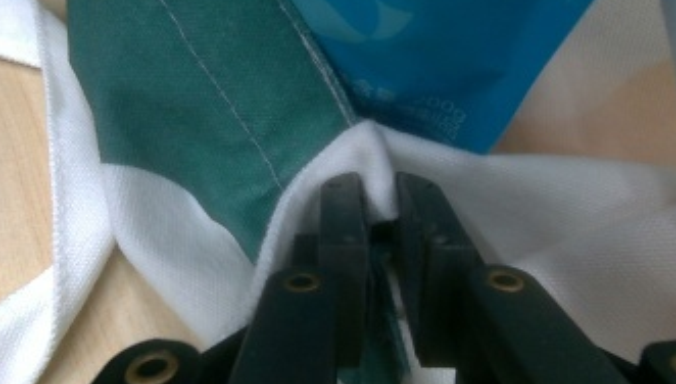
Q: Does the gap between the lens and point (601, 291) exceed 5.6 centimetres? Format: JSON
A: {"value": true}
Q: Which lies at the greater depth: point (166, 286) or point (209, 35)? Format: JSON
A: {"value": "point (209, 35)"}
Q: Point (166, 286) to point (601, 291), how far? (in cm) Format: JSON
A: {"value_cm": 12.1}
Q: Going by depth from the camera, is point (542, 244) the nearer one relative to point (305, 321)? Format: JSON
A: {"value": false}
